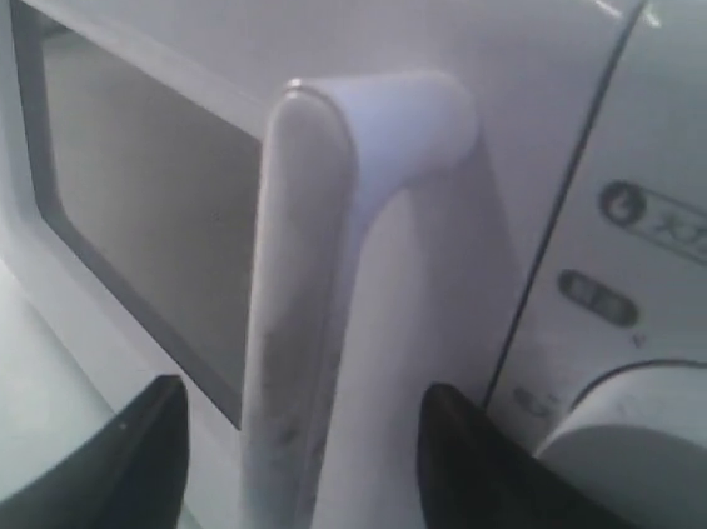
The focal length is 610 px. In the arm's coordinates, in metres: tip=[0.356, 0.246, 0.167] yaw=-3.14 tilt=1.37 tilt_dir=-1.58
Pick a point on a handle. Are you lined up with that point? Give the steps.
Handle: pixel (307, 239)
Spot straight below the gripper: (301, 426)
Gap right in the picture ≈ -0.003 m
Gap up in the picture ≈ 0.006 m
Picture right, in the arm's axes = (cos(yaw), sin(yaw)) = (cos(-3.14), sin(-3.14)) = (-1.000, -0.002)
Picture up, in the arm's axes = (-sin(yaw), cos(yaw)) = (0.002, -1.000)
Move = gap right * picture right + gap up * picture up = -0.003 * (-1.000, -0.002) + 0.006 * (0.002, -1.000) = (0.003, -0.006) m
Goal = tip + move = (0.356, 0.246) + (0.003, -0.006) = (0.359, 0.240) m
Length of the move = sqrt(0.003^2 + (-0.006)^2) = 0.007 m
Lined up (within 0.02 m)? 0.007 < 0.02, so yes
